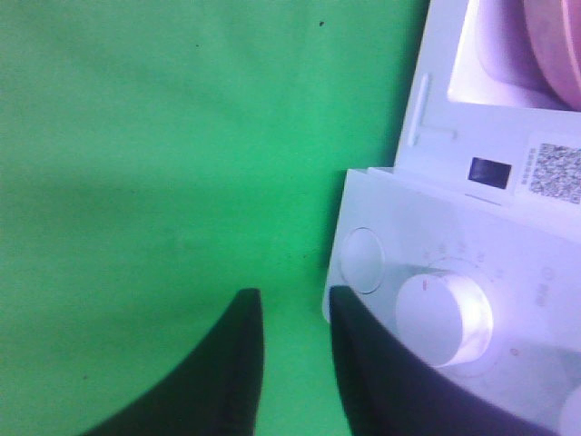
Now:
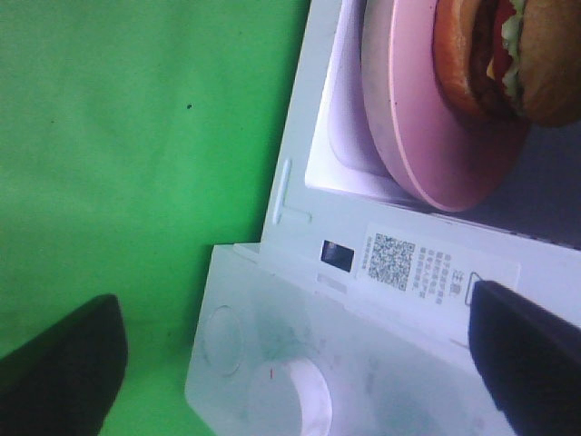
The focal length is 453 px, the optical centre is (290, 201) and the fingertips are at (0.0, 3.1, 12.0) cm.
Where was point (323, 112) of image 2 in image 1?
[470, 15]
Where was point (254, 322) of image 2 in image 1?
[397, 241]
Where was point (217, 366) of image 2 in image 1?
[356, 285]
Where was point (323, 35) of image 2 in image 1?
out of view
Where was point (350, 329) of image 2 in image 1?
[517, 241]
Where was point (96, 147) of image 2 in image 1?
[236, 70]
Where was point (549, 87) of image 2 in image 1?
out of view
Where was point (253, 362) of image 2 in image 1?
[397, 279]
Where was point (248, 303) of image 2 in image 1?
[389, 223]
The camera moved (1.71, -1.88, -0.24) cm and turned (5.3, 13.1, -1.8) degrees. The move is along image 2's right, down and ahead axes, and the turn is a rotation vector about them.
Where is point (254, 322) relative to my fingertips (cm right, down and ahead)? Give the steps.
In image 1: (397, 241)
Lens distortion: small
With the camera's turn undone = (397, 241) rotated by (-5.3, -13.1, 1.8) degrees = (290, 284)
Disparity in y = 284 - 322 = -38 px
Pixels from centre = 284 - 201 = 83 px
Depth = (focal length * move down - pixels from centre * move ahead) / disparity = (453 * (-1.88) - 83 * (-0.24)) / (-38) = (-851.64 - (-19.92)) / (-38) = -831.72 / (-38) = 21.9 cm
Right of the camera = (x - centre x) * depth / focal length = (254 - 290) * 21.9 / 453 = -1.7 cm
Down from the camera = (y - centre y) * depth / focal length = (322 - 201) * 21.9 / 453 = 5.8 cm
From the fingertips = (right, down, depth) - fingertips = (-1.7, 5.8, 21.9) - (0.0, 3.1, 12.0) = (-1.7, 2.7, 9.9) cm
Between the fingers? no
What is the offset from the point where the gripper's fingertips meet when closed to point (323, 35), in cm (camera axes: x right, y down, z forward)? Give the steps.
In image 1: out of view, so can't triangulate
Estimated depth ≈ 26.1 cm
Right of the camera = (x - centre x) * depth / focal length = (323 - 290) * 26.1 / 453 = 1.9 cm
Down from the camera = (y - centre y) * depth / focal length = (35 - 201) * 26.1 / 453 = -9.6 cm
From the fingertips = (right, down, depth) - fingertips = (1.9, -9.6, 26.1) - (0.0, 3.1, 12.0) = (1.9, -12.7, 14.1) cm
Between the fingers? no
